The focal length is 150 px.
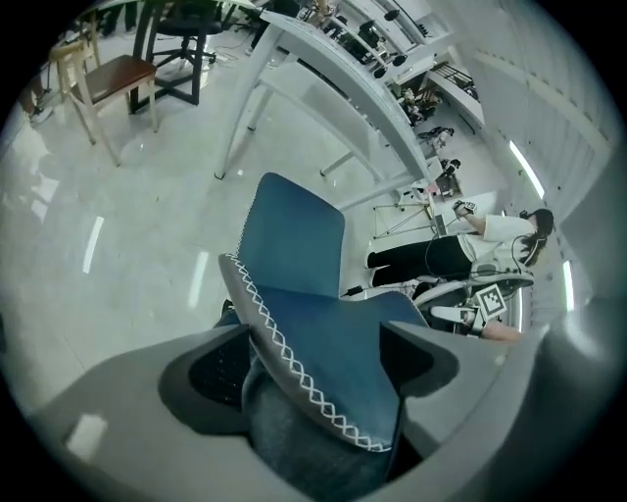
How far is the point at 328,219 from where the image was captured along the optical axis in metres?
0.567

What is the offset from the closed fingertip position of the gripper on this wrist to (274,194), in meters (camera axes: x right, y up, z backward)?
(-0.135, 0.237, -0.327)

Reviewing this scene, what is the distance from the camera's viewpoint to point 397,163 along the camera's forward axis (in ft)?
9.180

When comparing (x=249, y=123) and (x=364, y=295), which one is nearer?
(x=249, y=123)

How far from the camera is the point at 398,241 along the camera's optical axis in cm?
205.5

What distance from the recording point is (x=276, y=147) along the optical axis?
966mm

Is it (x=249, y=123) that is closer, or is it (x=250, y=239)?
(x=250, y=239)

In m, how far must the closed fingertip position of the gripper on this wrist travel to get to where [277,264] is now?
0.323

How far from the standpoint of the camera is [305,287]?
45.7 cm

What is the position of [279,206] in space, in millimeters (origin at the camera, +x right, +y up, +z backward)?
(-111, 145, -440)

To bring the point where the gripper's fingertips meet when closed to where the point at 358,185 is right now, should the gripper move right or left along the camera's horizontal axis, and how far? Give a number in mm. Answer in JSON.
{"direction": "right", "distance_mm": 476}

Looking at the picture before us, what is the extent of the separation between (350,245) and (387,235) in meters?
0.810

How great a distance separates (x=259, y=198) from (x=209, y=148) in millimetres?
720

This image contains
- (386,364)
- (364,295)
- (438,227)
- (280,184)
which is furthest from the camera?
(364,295)

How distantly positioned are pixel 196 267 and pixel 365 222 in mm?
1526

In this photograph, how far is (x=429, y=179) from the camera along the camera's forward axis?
18.86 inches

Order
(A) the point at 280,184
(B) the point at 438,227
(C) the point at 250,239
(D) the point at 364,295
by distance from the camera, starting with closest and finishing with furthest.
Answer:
(C) the point at 250,239, (A) the point at 280,184, (B) the point at 438,227, (D) the point at 364,295

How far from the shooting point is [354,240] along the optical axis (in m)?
1.372

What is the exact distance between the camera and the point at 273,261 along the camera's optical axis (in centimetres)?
40.5

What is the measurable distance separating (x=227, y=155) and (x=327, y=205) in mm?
531

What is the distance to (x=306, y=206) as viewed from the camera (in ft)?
1.655

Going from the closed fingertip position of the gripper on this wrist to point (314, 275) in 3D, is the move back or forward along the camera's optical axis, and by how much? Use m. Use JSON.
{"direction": "forward", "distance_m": 0.380}

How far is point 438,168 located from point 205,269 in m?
2.728

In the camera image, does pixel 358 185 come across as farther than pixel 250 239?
Yes

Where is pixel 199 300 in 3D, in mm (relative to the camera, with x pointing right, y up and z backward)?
(-558, -229, -588)

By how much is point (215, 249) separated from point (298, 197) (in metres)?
0.514

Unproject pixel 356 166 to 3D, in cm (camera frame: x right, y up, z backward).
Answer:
(49.4, 105.8, -161.5)
